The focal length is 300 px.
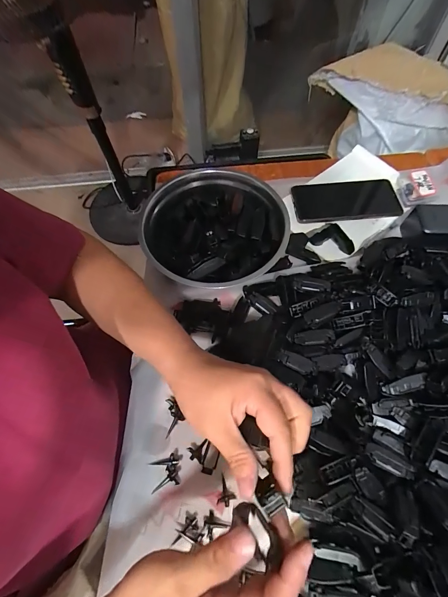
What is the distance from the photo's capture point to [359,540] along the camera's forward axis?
0.286 meters

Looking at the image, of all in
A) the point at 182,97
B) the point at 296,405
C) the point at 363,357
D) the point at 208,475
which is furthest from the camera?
the point at 182,97

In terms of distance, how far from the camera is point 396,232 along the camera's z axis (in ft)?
1.539

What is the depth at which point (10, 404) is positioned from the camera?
197 millimetres

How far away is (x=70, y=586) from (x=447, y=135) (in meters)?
1.327

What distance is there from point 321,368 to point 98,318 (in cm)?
25.4

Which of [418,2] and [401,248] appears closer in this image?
[401,248]

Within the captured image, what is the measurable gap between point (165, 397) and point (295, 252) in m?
0.274

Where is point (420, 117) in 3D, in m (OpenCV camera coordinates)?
(0.602, -0.553, 0.916)

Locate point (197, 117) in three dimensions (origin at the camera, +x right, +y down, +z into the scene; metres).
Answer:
(-0.110, -0.759, 1.258)

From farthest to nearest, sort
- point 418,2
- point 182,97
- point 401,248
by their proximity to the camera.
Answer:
1. point 182,97
2. point 418,2
3. point 401,248

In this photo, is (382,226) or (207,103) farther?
(207,103)

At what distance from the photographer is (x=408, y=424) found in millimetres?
333

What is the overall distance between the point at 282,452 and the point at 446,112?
3.721 ft

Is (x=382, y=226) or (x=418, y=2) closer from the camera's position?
(x=382, y=226)

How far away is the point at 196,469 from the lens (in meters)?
0.330

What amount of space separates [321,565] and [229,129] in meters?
1.338

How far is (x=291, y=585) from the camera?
0.538 feet

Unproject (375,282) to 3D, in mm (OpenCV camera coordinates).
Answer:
(191, -20, 377)

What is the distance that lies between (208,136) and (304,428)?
131.2 cm

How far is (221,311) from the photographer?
1.342 feet

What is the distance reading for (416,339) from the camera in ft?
1.188

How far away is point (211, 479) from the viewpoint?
0.324 metres
